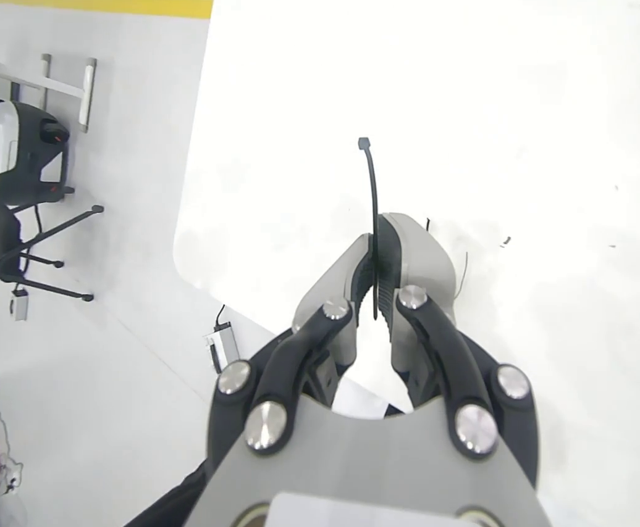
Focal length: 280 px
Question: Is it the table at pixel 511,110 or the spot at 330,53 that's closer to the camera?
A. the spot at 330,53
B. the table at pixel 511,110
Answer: B. the table at pixel 511,110

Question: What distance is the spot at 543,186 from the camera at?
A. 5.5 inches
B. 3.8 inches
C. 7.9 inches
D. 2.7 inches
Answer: C. 7.9 inches

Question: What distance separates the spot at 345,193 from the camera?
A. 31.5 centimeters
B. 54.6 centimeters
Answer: A. 31.5 centimeters

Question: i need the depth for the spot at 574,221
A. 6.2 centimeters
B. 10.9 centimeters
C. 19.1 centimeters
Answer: C. 19.1 centimeters

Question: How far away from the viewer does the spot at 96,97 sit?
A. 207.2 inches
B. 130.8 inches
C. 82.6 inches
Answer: C. 82.6 inches

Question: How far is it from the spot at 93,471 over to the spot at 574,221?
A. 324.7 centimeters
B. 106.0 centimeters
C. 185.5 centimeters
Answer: A. 324.7 centimeters

